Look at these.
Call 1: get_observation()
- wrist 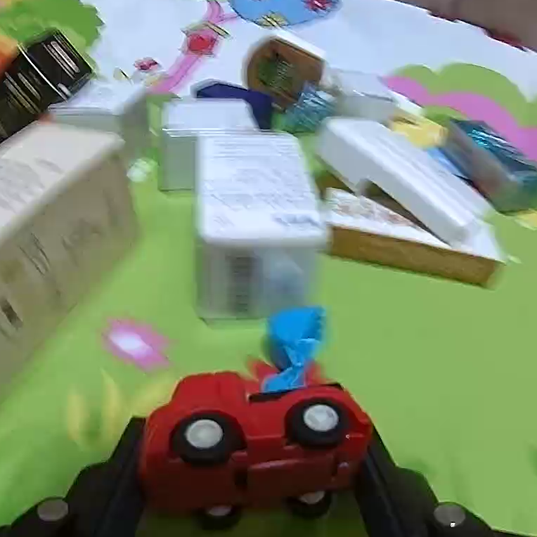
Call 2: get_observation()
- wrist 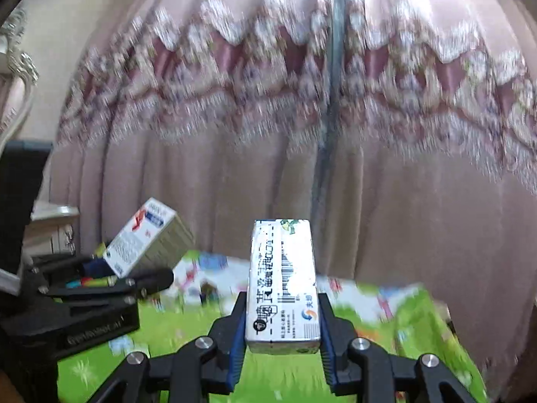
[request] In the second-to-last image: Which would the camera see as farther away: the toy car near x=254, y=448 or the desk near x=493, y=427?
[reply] The desk.
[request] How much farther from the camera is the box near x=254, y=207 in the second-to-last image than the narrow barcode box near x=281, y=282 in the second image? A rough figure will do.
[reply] 1 inch.
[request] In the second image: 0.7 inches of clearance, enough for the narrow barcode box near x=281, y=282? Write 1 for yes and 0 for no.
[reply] 0
